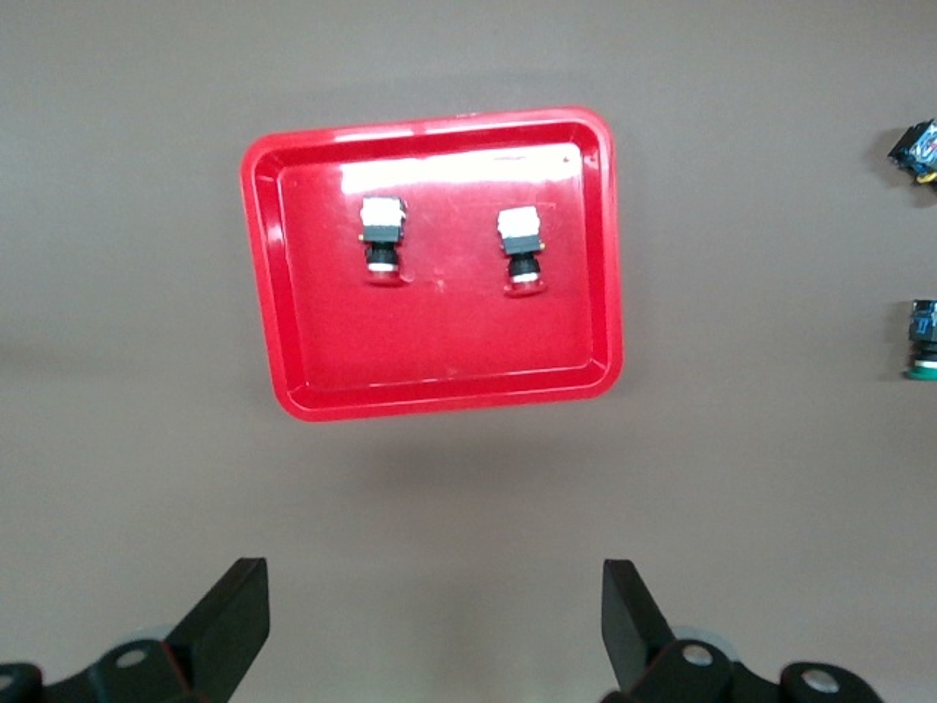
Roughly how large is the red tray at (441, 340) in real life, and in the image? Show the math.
Real size ~ 32.8 cm
Opposite edges: (258, 281), (617, 248)
Size in the image = sqrt((617 - 258)**2 + (281 - 248)**2) = 361 px
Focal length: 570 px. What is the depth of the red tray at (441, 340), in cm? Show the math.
Distance from the camera = focal length * real size / size in the image = 570 * 32.8 / 361 = 51.8 cm
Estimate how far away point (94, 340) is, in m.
0.55
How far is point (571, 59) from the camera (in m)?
0.51
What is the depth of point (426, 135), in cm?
49.4
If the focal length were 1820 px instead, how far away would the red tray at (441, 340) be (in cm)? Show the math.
Distance from the camera = focal length * real size / size in the image = 1820 * 32.8 / 361 = 165.4 cm
